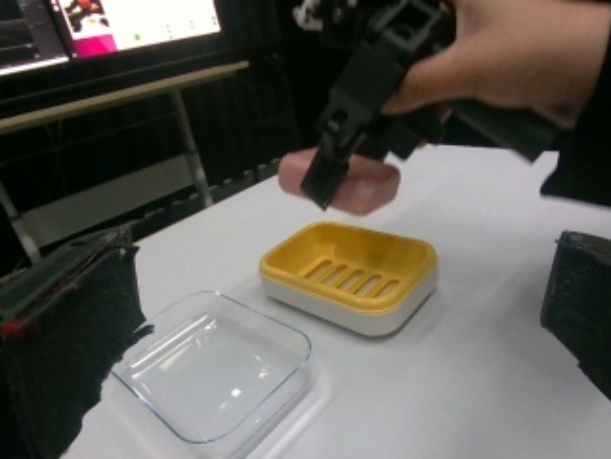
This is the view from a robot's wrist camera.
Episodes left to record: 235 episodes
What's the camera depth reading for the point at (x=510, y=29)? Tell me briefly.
18.8 cm or so.
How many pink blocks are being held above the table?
There is one pink block being held.
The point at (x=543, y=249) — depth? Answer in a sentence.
It's roughly 35.6 cm from the lens.
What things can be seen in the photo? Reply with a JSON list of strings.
["yellow and white soap dish", "clear plastic tray", "pink block", "black gripper", "hand", "white table", "lit screen"]
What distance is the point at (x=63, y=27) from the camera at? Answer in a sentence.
The point at (x=63, y=27) sits about 149.2 cm away.
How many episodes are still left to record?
There are 235 episodes left to record.
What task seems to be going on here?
A hand-held gripper seems to be moving a pink, soap-like block to or from a dish.
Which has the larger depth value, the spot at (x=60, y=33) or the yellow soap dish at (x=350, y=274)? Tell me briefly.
Looks like the spot at (x=60, y=33).
